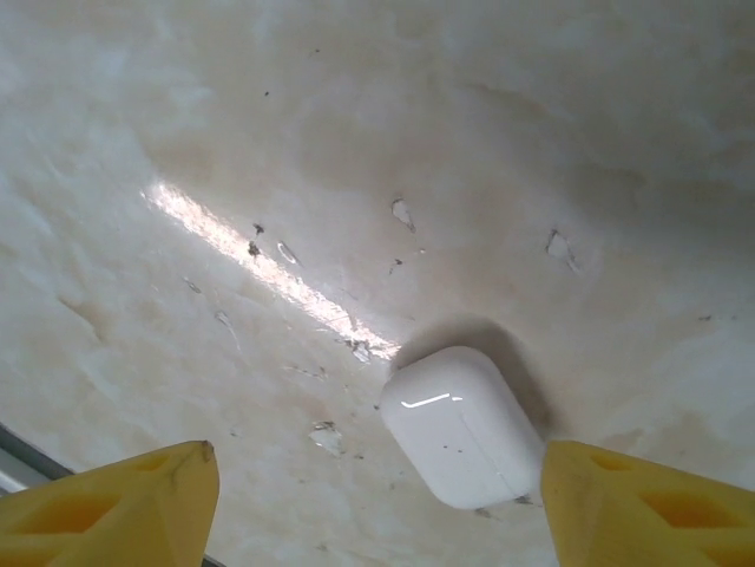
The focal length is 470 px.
(1) Set the gripper width for the closed white case at (466, 425): how wide is it?
Solution: ~4.3 cm
